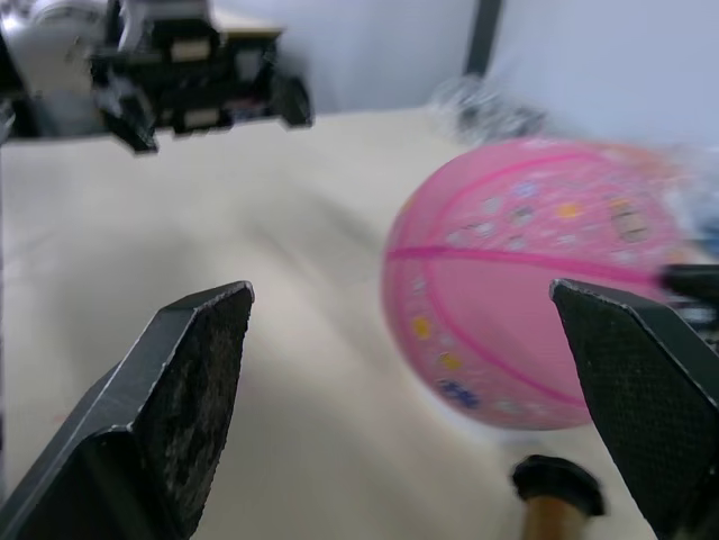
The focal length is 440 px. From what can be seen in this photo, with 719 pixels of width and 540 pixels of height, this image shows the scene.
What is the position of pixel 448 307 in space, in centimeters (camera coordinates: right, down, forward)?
(4.5, 2.0, 22.1)

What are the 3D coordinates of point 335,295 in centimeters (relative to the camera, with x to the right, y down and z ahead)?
(-2.0, 2.4, 38.0)

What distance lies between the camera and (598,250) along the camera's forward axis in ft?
0.669

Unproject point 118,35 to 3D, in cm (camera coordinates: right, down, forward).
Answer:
(-16.4, -15.8, 29.4)

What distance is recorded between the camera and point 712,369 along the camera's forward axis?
0.061m

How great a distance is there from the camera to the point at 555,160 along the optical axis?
0.754 feet

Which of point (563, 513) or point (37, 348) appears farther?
point (37, 348)

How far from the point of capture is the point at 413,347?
24.9 centimetres

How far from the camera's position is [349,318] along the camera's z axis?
1.164 feet

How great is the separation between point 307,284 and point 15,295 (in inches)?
9.51

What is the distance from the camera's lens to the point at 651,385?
68mm

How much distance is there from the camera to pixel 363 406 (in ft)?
0.932

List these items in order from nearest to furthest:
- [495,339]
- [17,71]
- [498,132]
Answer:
[495,339], [17,71], [498,132]

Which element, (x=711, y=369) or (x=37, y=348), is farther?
(x=37, y=348)

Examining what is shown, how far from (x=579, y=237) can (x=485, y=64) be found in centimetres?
90.9

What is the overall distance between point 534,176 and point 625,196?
46mm

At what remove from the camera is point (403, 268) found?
9.65 inches

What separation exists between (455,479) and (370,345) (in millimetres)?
114

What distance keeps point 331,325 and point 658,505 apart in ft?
0.948

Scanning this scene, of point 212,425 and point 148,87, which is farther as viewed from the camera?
point 148,87

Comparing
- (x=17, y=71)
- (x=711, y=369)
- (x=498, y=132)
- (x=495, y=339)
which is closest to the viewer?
(x=711, y=369)

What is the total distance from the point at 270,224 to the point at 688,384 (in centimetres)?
44.7

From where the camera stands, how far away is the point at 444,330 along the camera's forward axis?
22.6cm
